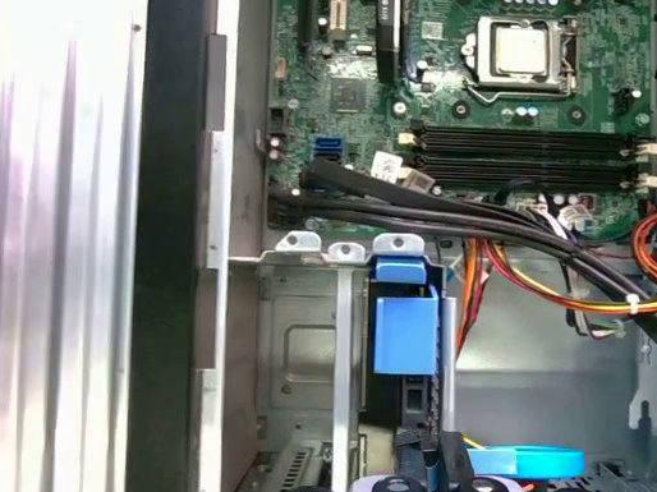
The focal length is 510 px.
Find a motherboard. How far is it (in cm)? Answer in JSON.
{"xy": [449, 67], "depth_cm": 32.1}
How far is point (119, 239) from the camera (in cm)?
32.5
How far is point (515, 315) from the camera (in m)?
0.332
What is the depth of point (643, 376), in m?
0.275
